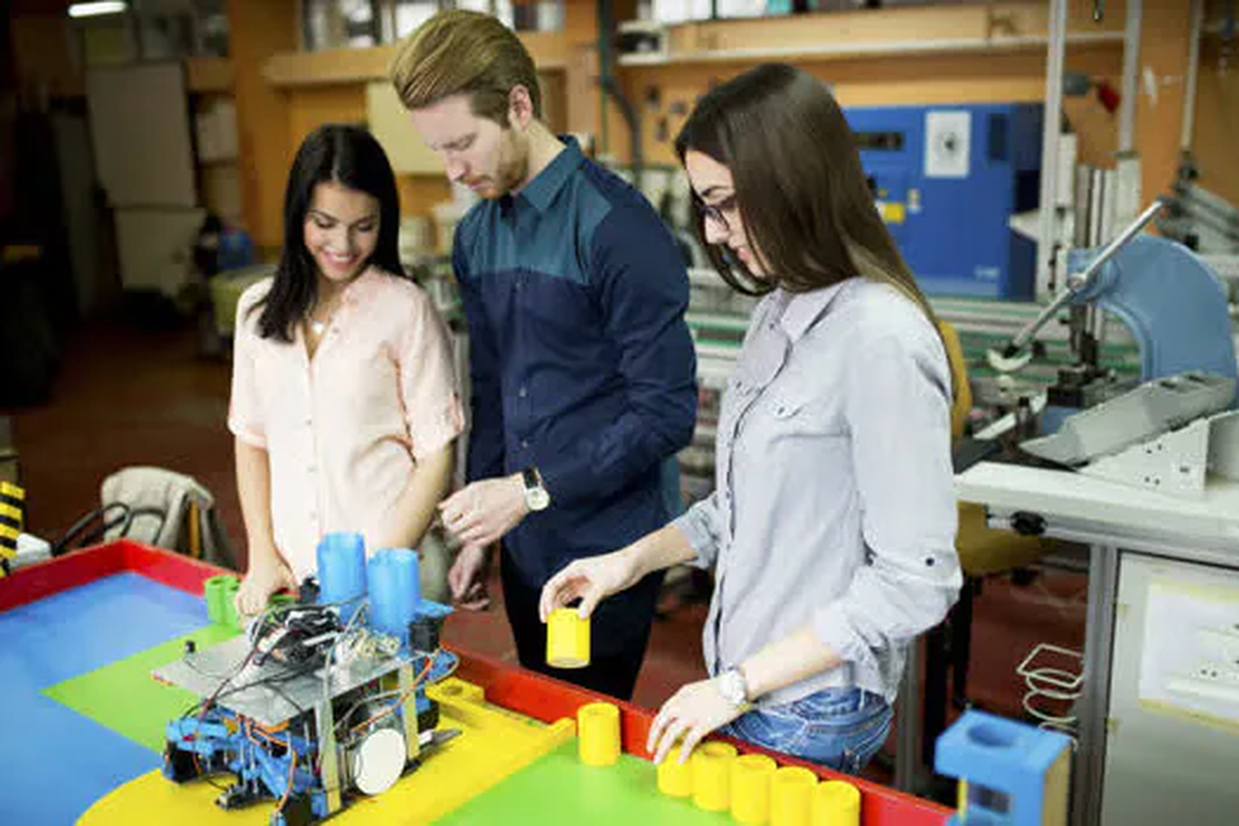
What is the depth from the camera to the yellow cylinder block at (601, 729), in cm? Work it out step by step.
Edge pixels: (599, 701), (599, 766)
Actual size across the view ~ 7.7 cm
Size in the image = 766 - 701 = 65 px
Focal length ~ 1150 px
Distance = focal length * actual size / size in the image = 1150 * 7.7 / 65 = 136.2 cm
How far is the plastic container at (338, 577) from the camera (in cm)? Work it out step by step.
Edge pixels: (346, 532), (345, 623)
Actual size across the view ~ 11.0 cm
Size in the image = sqrt((346 - 345)**2 + (623 - 532)**2) = 91 px
Distance = focal length * actual size / size in the image = 1150 * 11.0 / 91 = 139.0 cm
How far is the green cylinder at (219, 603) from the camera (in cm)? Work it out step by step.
Edge pixels: (224, 573), (224, 625)
Actual size across the view ~ 8.5 cm
Size in the image = 625 - 573 = 52 px
Distance = focal length * actual size / size in the image = 1150 * 8.5 / 52 = 188.0 cm
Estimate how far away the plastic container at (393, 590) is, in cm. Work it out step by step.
Edge pixels: (401, 547), (404, 643)
Actual size across the view ~ 11.3 cm
Size in the image = sqrt((404 - 401)**2 + (643 - 547)**2) = 96 px
Distance = focal length * actual size / size in the image = 1150 * 11.3 / 96 = 135.4 cm
